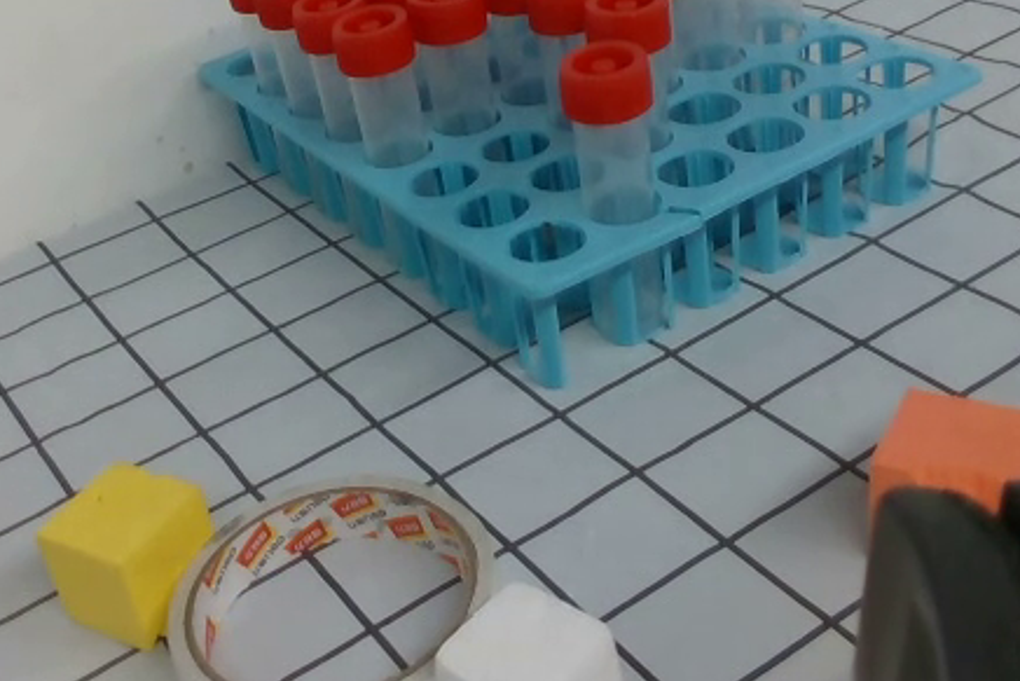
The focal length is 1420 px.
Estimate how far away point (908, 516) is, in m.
0.107
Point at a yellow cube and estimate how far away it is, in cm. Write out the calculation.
Pixel: (120, 541)
Endpoints: (81, 623), (152, 476)
Size in pixels = √((152 - 81)² + (623 - 476)²) = 163 px
Real size ≈ 4.7 cm
Distance = focal length · real size / size in pixels = 1420 · 4.7 / 163 = 40.9 cm
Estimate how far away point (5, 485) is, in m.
0.489
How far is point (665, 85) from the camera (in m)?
0.548
